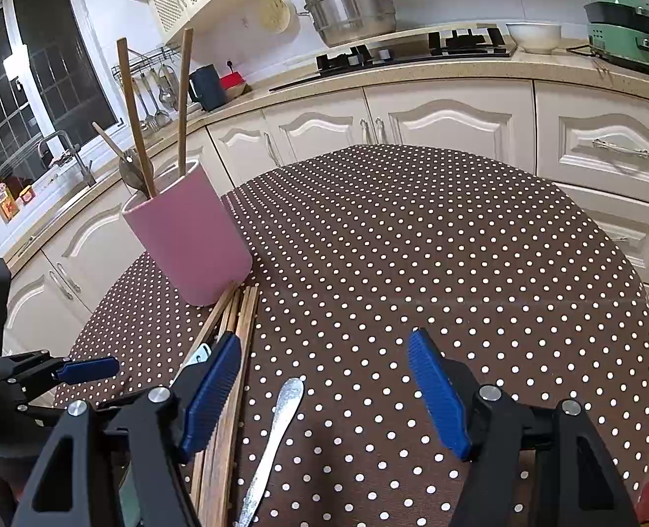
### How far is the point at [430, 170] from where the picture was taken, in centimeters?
Maybe 32.0 cm.

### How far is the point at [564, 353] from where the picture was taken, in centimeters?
Maybe 12.4 cm.

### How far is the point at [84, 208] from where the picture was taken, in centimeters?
Maybe 85.4 cm.

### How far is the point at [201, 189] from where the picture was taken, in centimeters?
Maybe 22.3 cm.

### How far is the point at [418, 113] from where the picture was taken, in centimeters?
Maybe 62.0 cm.

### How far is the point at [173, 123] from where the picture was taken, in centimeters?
Maybe 149.0 cm.

